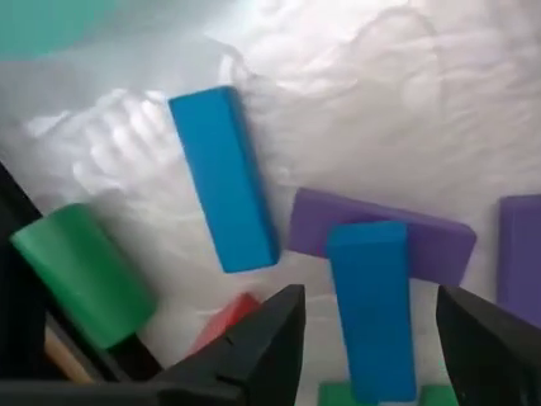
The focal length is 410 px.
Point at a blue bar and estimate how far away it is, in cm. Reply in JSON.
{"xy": [370, 308], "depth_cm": 16.5}
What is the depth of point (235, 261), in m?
0.178
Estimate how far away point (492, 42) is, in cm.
15.6
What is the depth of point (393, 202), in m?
0.180
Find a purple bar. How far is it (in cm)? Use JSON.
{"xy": [444, 241], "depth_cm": 16.9}
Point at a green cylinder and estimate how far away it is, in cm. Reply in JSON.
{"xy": [82, 274], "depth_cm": 17.5}
